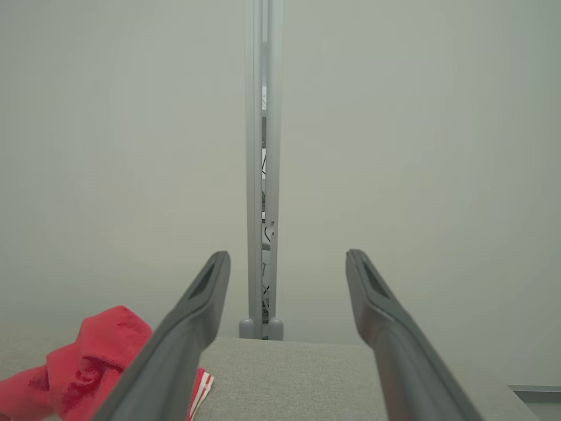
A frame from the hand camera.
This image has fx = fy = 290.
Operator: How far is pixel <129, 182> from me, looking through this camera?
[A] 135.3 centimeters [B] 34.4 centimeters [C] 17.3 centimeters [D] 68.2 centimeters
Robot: D
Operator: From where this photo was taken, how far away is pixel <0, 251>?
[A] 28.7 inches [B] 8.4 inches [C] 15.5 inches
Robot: A
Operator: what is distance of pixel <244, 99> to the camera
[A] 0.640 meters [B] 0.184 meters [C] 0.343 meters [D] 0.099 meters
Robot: A
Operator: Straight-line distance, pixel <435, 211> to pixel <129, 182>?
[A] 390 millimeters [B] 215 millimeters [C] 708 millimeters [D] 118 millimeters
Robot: C
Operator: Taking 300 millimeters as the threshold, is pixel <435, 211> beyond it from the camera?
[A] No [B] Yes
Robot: B
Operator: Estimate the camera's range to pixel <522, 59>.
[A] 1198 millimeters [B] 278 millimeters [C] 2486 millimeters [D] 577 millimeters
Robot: D
